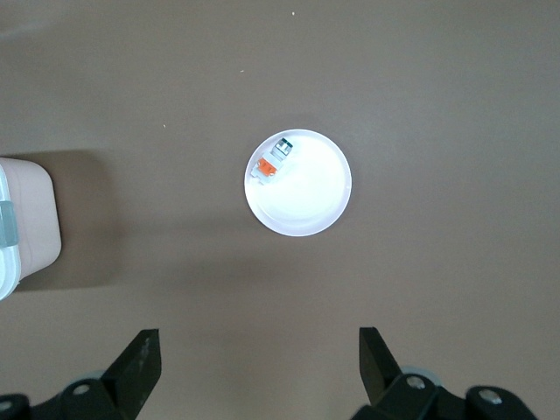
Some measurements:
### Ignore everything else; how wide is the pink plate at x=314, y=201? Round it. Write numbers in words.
seven inches

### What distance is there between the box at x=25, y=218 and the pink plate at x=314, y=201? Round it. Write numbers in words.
eighteen inches

